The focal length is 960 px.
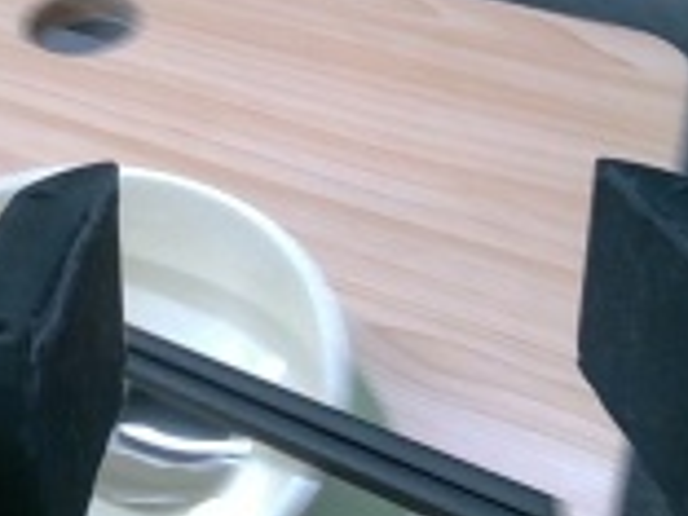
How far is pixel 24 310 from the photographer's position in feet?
0.232

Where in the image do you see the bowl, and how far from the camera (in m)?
(266, 297), 0.244 m

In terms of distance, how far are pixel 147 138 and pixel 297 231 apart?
7.3 centimetres

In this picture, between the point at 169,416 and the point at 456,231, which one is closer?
the point at 169,416

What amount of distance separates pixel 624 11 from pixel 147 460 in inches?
58.24

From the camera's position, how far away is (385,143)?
363 millimetres

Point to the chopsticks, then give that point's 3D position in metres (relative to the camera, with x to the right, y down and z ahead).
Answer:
(310, 430), at (-0.007, 0.035, 0.200)

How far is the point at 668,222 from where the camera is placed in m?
0.087

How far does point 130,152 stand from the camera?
352 mm

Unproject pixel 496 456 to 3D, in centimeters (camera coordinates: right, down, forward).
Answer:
(4.2, 5.5, 28.1)

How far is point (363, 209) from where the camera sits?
1.114 feet

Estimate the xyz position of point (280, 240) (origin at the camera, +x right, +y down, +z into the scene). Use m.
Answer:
(-0.016, -0.005, 0.232)

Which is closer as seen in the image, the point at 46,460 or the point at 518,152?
the point at 46,460

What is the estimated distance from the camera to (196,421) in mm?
243

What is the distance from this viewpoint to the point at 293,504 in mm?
191

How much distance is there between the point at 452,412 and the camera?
289 millimetres

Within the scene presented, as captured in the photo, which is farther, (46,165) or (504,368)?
(46,165)

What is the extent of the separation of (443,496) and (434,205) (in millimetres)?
165

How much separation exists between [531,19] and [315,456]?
0.917 ft
